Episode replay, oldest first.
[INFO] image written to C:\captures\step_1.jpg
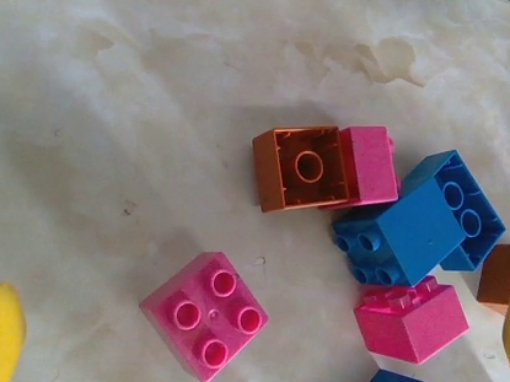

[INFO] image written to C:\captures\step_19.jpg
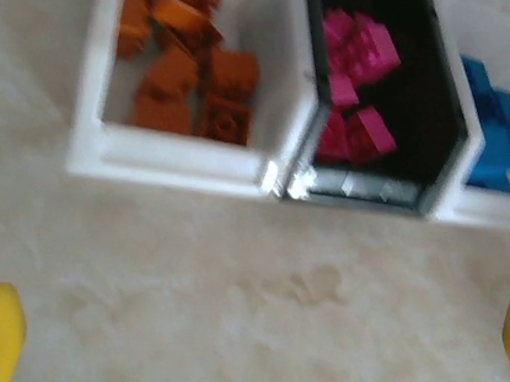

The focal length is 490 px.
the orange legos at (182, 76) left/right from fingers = left by 4.9 centimeters
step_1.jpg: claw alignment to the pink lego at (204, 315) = left by 2.0 centimeters, down by 5.6 centimeters
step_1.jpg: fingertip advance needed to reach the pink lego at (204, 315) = 5.2 centimeters
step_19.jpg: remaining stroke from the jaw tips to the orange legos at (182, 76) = 20.6 centimeters
